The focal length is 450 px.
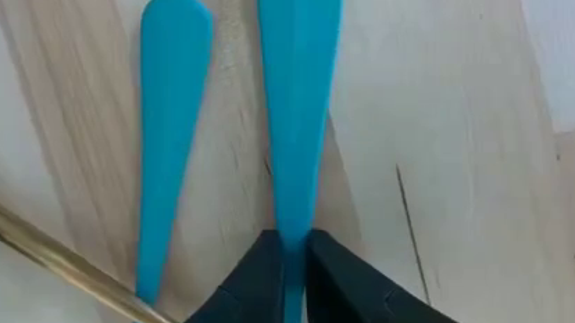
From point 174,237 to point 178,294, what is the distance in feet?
0.05

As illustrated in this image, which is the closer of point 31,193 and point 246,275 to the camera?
point 246,275

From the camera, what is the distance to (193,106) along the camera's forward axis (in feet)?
0.35

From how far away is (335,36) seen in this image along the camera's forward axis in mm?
102

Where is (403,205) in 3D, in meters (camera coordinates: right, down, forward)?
(0.026, 0.010, 0.106)

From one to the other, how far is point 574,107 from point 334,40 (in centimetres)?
5.3

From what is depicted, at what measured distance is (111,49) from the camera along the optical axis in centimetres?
11.1

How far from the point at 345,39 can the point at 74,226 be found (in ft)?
0.27

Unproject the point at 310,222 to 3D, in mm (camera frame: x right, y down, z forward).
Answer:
(5, 14, 105)

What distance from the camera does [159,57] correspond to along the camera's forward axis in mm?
107

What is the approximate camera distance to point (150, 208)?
0.11 m

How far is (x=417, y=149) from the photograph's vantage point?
105mm

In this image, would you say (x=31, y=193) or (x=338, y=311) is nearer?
(x=338, y=311)

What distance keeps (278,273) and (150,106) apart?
5.3 cm

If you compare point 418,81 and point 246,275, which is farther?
point 418,81

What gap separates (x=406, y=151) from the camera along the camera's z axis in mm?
105

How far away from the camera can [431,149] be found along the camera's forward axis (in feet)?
0.34

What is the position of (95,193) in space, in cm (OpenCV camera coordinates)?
(-5.0, 0.8, 11.4)

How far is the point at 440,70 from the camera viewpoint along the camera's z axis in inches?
4.07

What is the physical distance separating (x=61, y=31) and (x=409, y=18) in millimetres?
84

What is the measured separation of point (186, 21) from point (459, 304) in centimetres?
9.1
